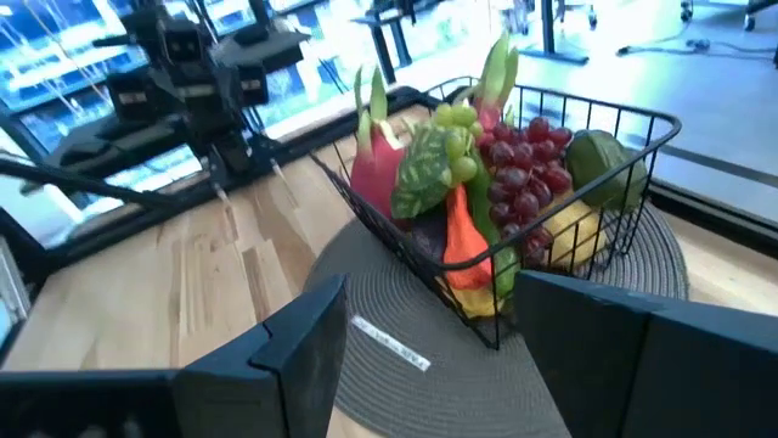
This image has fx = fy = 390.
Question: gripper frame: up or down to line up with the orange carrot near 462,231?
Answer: Down

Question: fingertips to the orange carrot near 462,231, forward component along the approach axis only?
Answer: ~17.8 cm

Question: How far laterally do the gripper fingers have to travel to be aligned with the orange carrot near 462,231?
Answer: Right by 3.8 cm

